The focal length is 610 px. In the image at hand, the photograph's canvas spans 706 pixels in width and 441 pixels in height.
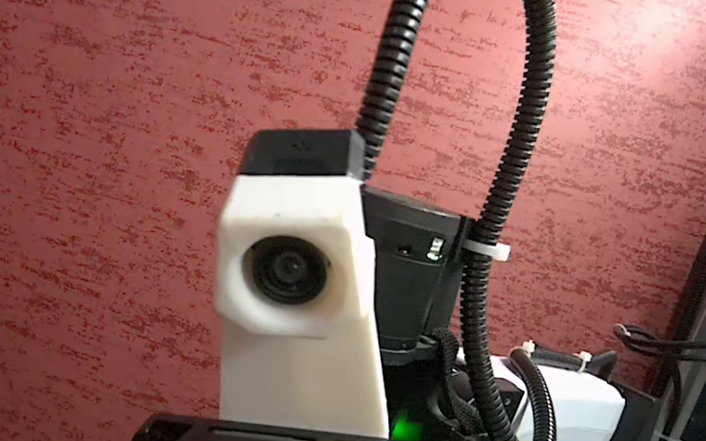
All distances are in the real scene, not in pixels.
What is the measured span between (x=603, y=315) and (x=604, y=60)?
0.267 m

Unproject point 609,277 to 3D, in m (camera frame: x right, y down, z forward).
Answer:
(0.281, 0.066, 0.781)

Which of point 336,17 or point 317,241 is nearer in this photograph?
point 317,241

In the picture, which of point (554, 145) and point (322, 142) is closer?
point (322, 142)

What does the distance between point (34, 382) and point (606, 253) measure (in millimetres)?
733

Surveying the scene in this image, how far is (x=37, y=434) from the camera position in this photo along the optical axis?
76.2 centimetres

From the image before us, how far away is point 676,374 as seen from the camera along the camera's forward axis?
74.7 cm

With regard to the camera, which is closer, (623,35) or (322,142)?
(322,142)

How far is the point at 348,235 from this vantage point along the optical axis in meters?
0.139

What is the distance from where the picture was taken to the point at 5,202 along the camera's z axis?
0.739 metres

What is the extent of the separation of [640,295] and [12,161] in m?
0.779

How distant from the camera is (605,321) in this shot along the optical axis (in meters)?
0.784

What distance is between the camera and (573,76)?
30.07 inches

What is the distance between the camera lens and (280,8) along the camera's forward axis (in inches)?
29.22

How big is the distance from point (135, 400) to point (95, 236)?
0.212 metres

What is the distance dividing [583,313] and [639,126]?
0.663ft

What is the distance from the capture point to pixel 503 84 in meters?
0.759

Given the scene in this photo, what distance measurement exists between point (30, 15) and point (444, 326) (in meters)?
0.690

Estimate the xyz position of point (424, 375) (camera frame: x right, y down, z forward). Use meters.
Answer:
(0.028, 0.065, 0.278)

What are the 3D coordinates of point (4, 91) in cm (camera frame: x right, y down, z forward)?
(-44.8, -15.8, 73.0)

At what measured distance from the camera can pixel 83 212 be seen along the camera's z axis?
0.745 m
